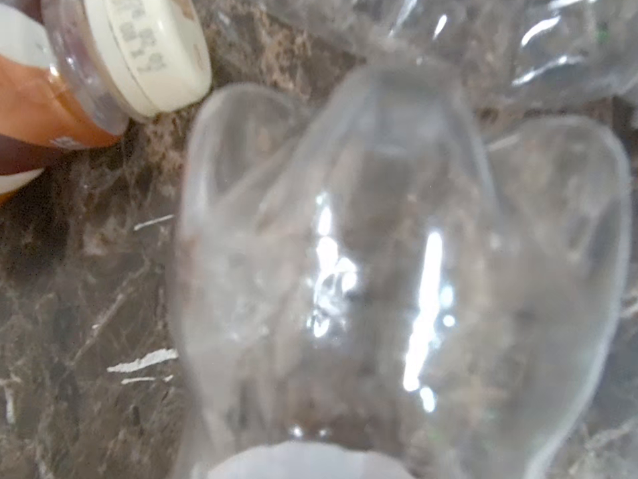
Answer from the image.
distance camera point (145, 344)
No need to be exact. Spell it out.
one hundred thirty-one millimetres
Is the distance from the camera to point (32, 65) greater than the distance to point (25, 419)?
no
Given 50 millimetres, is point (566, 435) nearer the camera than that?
no
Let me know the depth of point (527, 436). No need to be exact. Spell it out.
ninety-eight millimetres
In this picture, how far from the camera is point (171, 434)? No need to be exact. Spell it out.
one hundred twenty-five millimetres
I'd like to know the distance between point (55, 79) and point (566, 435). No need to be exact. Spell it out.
one hundred thirty-eight millimetres
